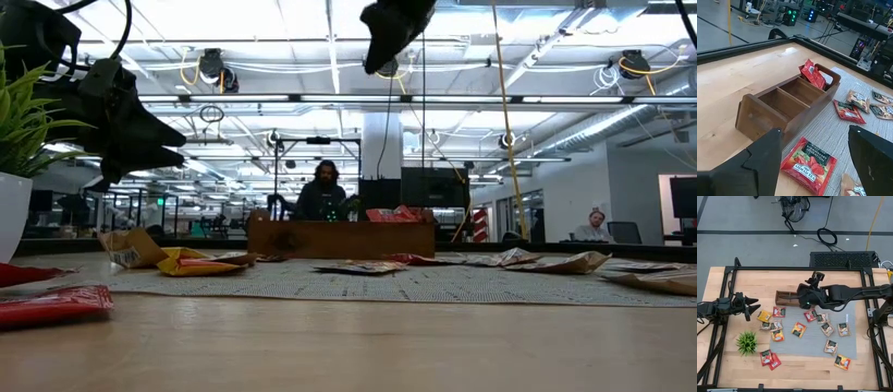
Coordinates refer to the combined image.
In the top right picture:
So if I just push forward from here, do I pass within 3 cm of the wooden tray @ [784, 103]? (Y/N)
N
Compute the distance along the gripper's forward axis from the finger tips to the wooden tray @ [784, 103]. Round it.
18 cm
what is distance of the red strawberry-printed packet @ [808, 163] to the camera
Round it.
25 cm
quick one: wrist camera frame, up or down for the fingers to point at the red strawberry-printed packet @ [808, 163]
down
